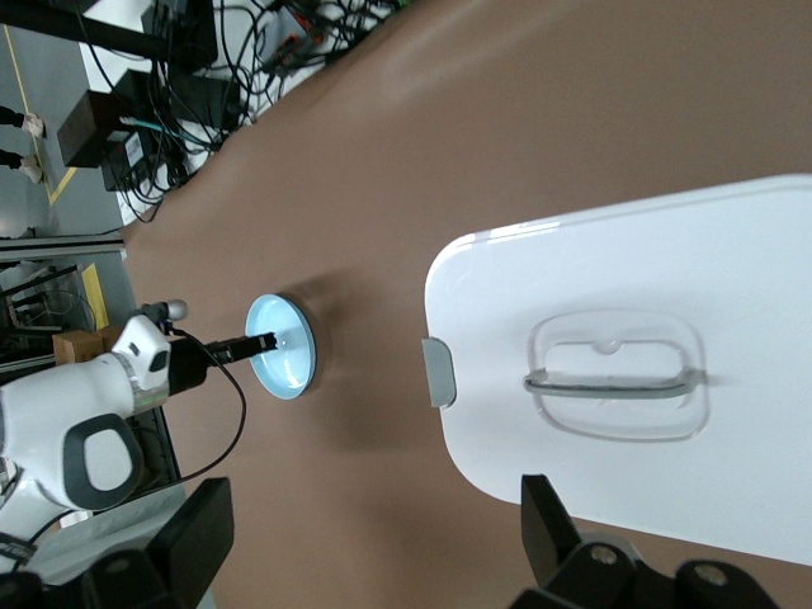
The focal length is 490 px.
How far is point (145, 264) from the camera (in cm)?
120.0
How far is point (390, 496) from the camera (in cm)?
75.9
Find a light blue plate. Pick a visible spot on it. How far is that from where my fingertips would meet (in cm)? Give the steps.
Where the fingertips would meet: at (376, 485), depth ≈ 16.4 cm
Light blue plate: at (286, 368), depth ≈ 87.3 cm
Ahead = object depth - fingertip depth = 87.3 - 16.4 = 70.9 cm
Right of the fingertips ≈ -20.8 cm
Down from the fingertips ≈ 5.1 cm
Total distance = √(ahead² + right² + down²) = √(70.9² + (-20.8)² + 5.1²) = 74.1 cm
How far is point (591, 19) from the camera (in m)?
0.471
